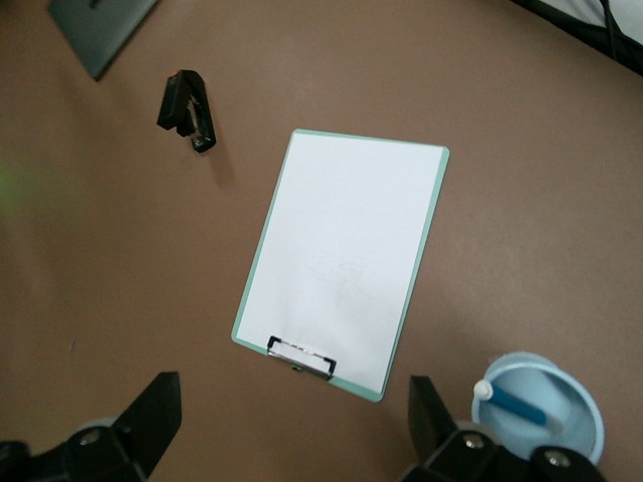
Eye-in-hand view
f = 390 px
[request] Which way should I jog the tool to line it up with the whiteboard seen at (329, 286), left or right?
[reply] Measured against the claw, the whiteboard seen at (329, 286) lies right.
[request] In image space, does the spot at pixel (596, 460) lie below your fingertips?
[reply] Yes.
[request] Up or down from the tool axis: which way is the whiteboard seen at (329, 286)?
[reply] In the gripper's frame, the vertical direction toward the whiteboard seen at (329, 286) is down.
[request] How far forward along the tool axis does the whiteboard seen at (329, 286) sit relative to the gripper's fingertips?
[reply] In the pointing direction, the distance still to close between the jaws and the whiteboard seen at (329, 286) is 12.7 in.
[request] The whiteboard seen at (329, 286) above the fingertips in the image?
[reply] Yes.
